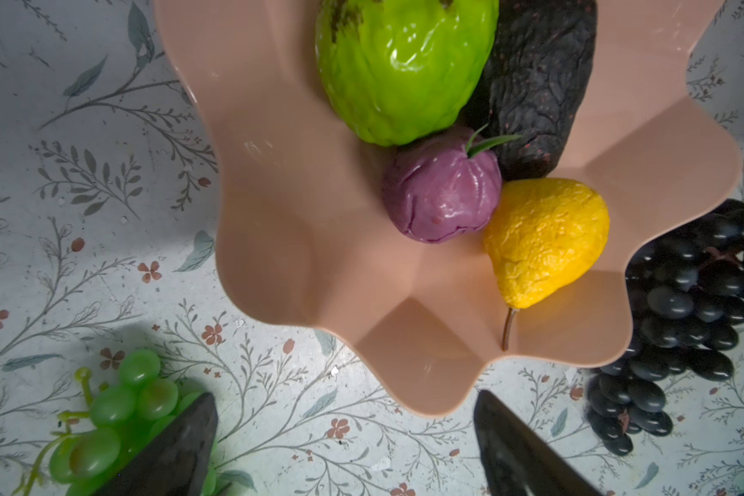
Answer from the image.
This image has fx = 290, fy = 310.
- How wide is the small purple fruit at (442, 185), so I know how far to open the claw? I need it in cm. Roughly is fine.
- Roughly 5 cm.
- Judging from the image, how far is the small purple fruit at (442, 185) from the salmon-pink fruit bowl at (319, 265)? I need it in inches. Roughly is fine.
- Close to 3 in.
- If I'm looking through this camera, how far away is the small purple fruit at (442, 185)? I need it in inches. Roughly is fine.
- Approximately 5 in.
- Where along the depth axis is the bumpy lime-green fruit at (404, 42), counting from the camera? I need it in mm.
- Depth: 98 mm.
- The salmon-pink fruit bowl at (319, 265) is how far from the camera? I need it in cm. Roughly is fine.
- Its depth is about 14 cm.
